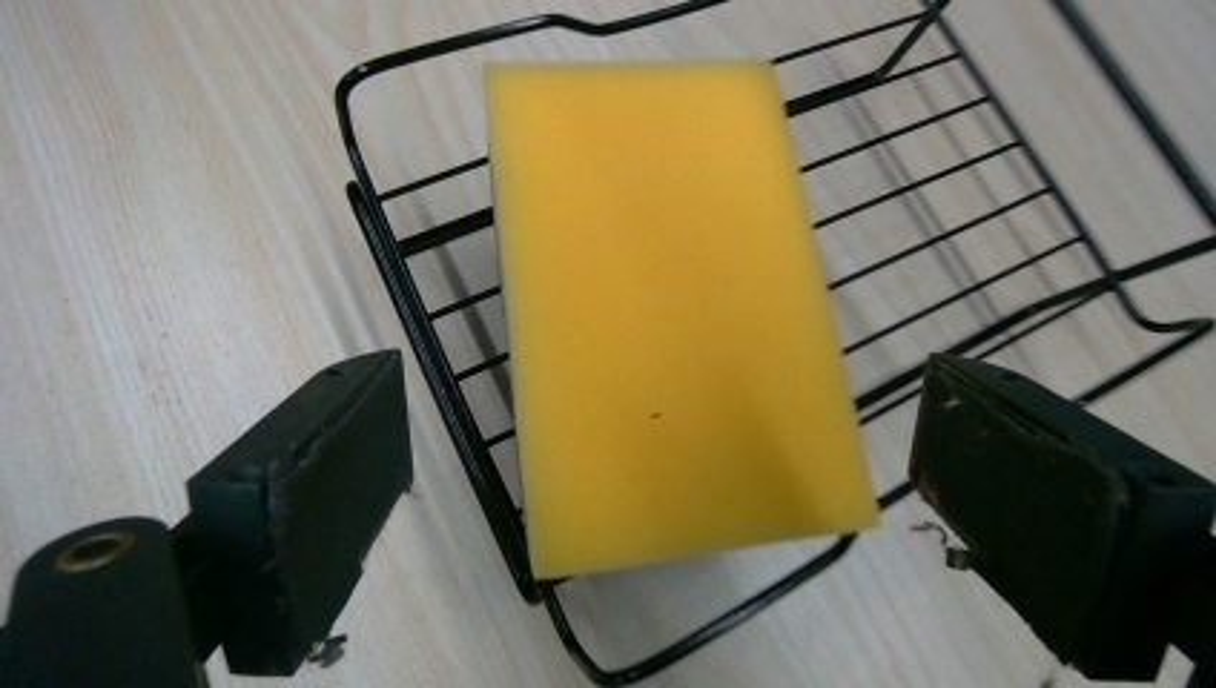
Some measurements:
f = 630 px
the yellow sponge len = 4 inches
distance from camera to the yellow sponge = 5 inches
